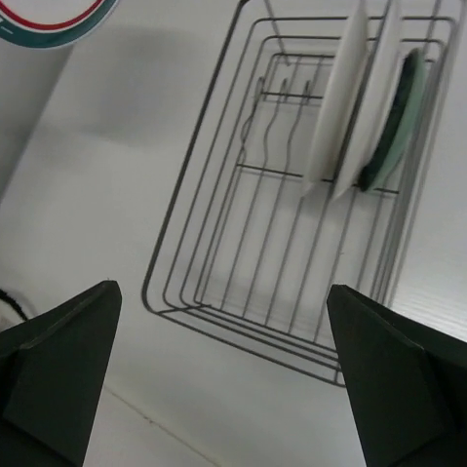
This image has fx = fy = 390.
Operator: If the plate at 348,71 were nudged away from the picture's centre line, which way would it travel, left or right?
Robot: right
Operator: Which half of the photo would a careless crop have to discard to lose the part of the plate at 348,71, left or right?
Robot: right
